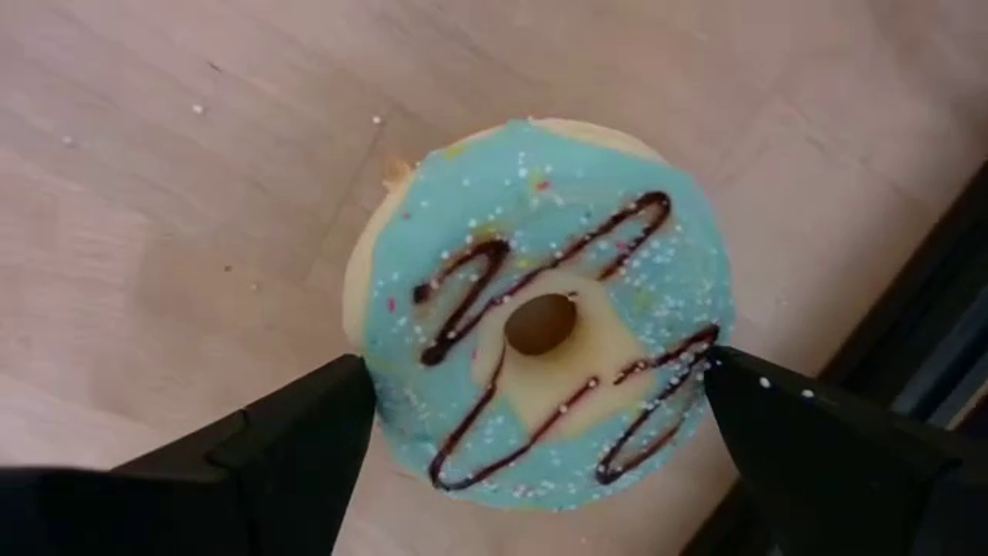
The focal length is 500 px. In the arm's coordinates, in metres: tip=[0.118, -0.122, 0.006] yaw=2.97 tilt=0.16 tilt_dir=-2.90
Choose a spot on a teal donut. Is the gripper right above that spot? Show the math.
Teal donut: pixel (537, 331)
Where the gripper would land: (546, 366)
Error right in the image ≈ -0.001 m
Error up in the image ≈ 0.007 m
Image right, in the arm's axes = (cos(yaw), sin(yaw)) = (cos(2.97), sin(2.97)) = (-0.985, 0.171)
Image up, in the arm's axes = (-sin(yaw), cos(yaw)) = (-0.171, -0.985)
Move = error right × image right + error up × image up = -0.001 × (-0.985, 0.171) + 0.007 × (-0.171, -0.985) = (0.000, -0.007) m
New position = tip + move = (0.118, -0.122) + (0.000, -0.007) = (0.118, -0.129) m
Length of the move = √(0.000² + (-0.007)²) = 0.007 m
Lined up (within 0.02 m)? 0.007 < 0.02, so yes
